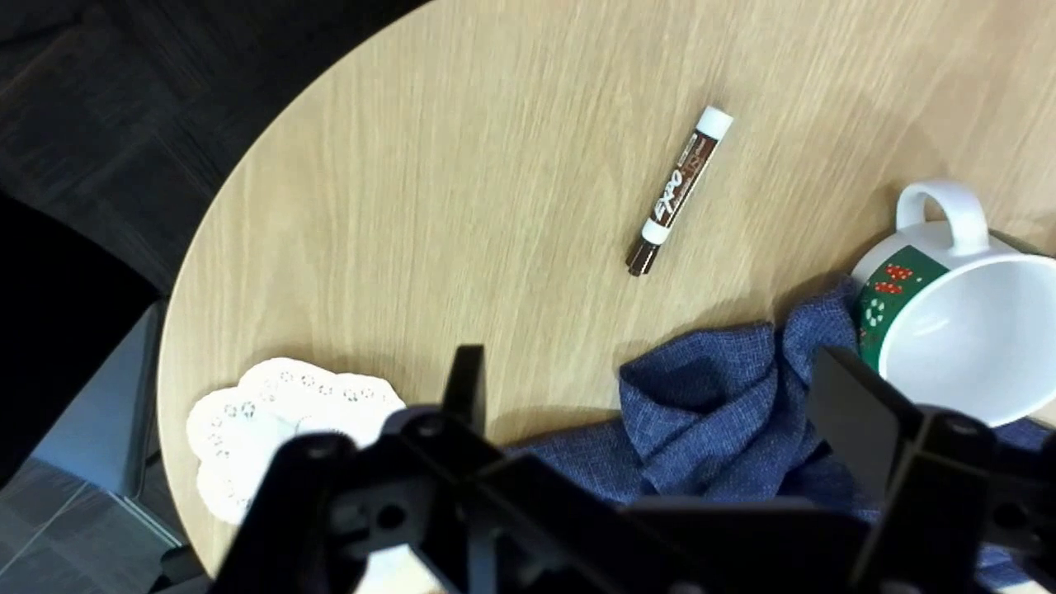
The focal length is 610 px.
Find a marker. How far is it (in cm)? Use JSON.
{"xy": [677, 189], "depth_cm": 38.3}
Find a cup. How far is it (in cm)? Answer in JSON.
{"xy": [949, 321], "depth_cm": 42.6}
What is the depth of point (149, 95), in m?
1.12
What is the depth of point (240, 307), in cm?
45.5
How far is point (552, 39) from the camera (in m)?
0.36
